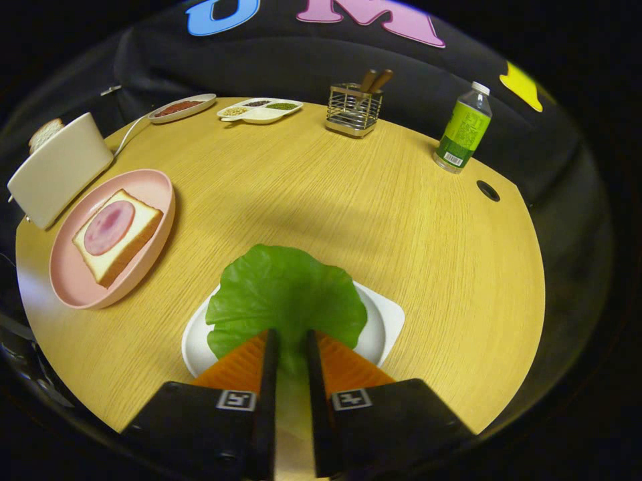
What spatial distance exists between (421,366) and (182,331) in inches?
8.20

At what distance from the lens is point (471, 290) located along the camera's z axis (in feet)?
0.620

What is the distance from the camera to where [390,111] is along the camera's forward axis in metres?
0.454

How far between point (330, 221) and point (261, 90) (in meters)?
0.594

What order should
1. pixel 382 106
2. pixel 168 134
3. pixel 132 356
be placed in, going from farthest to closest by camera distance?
pixel 382 106 > pixel 168 134 > pixel 132 356

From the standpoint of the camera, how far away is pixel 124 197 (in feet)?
0.594

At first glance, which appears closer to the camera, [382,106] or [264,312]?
[264,312]

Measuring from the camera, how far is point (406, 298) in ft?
0.594

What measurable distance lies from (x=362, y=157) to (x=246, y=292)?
10.77 inches

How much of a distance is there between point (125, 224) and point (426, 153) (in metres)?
0.474

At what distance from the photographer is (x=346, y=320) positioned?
0.477 ft

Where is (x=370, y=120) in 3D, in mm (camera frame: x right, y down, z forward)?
(96, -246, 332)

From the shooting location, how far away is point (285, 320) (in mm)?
143

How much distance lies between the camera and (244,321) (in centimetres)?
13.9

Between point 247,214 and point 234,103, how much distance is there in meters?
0.495

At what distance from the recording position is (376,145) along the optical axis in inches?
13.30

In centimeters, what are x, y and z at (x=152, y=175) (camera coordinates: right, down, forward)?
(-20.7, -9.8, 20.3)

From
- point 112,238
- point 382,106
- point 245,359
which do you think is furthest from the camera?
point 382,106

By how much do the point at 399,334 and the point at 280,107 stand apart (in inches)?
19.94

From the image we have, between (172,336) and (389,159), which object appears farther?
(389,159)

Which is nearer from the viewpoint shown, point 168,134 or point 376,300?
point 376,300

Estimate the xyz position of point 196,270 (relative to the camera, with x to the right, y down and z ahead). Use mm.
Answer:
(-116, 32, 181)

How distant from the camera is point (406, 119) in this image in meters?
0.460
